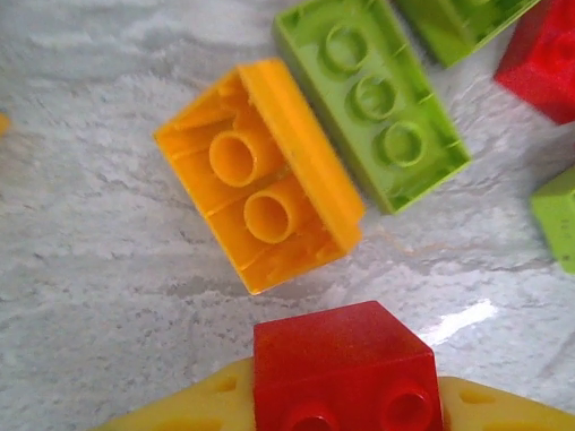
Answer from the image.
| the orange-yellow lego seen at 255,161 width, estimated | 1.4 inches. |
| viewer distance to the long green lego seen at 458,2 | 5.1 inches. |
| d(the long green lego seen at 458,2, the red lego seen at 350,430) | 4.7 inches. |
